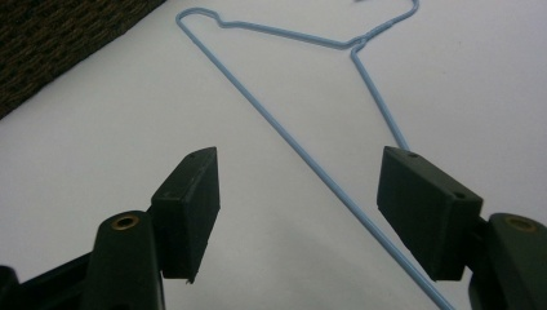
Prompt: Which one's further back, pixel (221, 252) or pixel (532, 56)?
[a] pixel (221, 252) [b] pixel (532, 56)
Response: b

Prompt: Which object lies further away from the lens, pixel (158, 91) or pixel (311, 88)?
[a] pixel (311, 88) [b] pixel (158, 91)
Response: b

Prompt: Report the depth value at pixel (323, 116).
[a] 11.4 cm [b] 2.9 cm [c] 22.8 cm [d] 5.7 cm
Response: c

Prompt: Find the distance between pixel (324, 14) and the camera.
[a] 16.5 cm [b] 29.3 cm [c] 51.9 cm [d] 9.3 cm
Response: b

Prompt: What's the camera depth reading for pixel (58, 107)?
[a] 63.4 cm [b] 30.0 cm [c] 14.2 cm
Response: b

